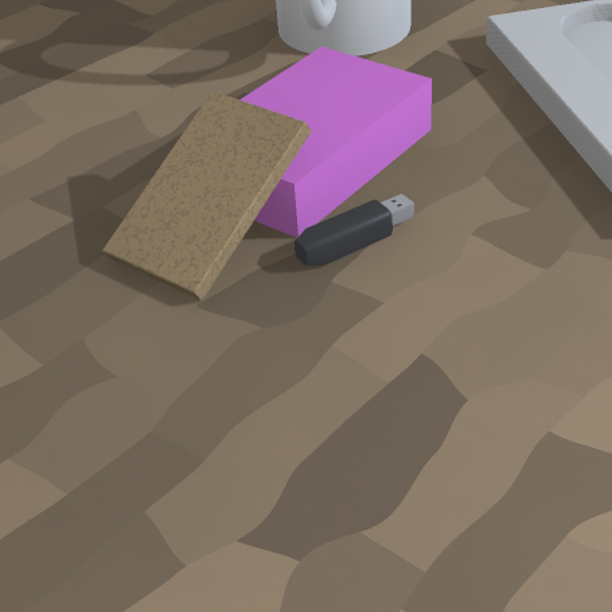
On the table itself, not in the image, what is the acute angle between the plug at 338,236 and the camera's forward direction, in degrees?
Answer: 60
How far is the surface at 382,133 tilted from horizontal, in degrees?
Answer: 90
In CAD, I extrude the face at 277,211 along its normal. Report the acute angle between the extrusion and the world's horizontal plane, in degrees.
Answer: 0
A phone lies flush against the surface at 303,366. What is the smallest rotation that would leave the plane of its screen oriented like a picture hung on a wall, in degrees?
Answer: 90
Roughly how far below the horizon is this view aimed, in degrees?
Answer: 40
